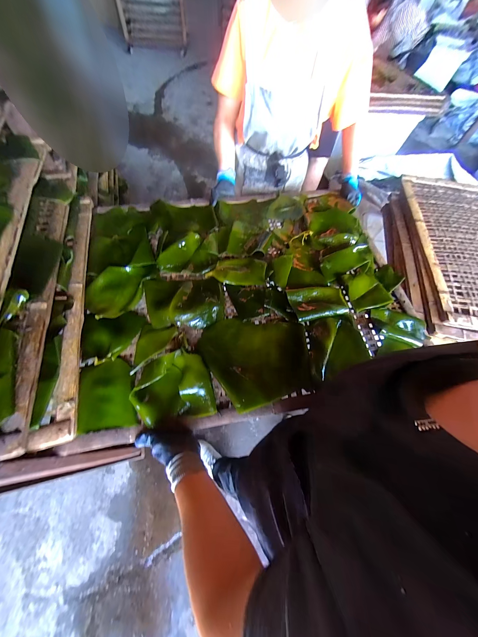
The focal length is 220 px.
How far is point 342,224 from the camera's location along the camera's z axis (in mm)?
813

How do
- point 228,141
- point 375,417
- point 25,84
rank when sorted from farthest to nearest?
point 25,84 → point 228,141 → point 375,417

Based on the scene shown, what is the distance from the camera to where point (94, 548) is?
1.017 meters

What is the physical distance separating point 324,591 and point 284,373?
1.522ft

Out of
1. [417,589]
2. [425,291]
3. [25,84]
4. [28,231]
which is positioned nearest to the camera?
[417,589]

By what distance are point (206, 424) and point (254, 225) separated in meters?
0.664

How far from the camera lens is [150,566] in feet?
3.270

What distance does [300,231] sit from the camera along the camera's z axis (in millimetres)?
798

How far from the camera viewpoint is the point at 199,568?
0.901 ft

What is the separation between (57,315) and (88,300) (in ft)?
0.433

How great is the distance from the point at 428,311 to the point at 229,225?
2.445 ft

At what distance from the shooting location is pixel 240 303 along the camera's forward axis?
64.7 centimetres

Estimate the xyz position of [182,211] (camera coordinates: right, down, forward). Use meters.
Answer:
(-0.213, -0.407, 0.843)

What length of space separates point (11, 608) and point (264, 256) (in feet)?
5.750

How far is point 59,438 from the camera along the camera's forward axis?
17.32 inches

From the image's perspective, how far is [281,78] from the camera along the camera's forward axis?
0.660m

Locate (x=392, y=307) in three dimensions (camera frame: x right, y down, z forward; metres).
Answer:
(0.471, -0.033, 0.684)

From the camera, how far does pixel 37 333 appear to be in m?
0.449

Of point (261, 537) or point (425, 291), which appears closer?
point (261, 537)

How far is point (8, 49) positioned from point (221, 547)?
1.625 m

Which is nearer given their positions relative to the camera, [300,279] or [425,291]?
[300,279]

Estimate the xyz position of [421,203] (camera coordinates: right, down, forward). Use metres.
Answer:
(0.821, -0.518, 1.005)
